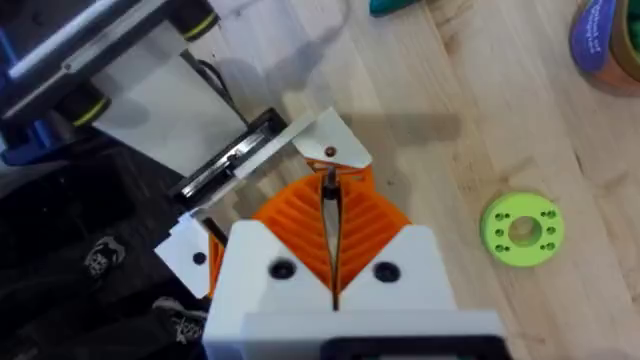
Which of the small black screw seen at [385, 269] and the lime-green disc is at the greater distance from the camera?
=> The lime-green disc, by depth.
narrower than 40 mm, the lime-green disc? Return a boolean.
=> False
